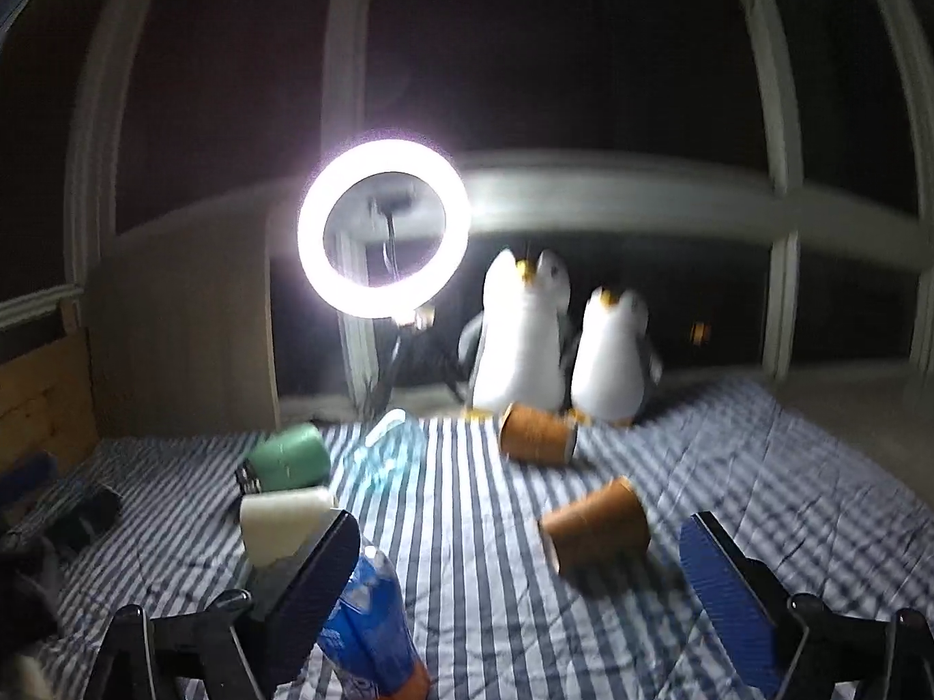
The span of the orange cup seen at [604, 525] along its longest direction is 0.093 m.
Measured from the camera, the closer of the orange cup seen at [604, 525] and the striped bedspread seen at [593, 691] is the striped bedspread.
distance from the orange cup seen at [604, 525] to the striped bedspread seen at [593, 691] is roughly 0.146 m
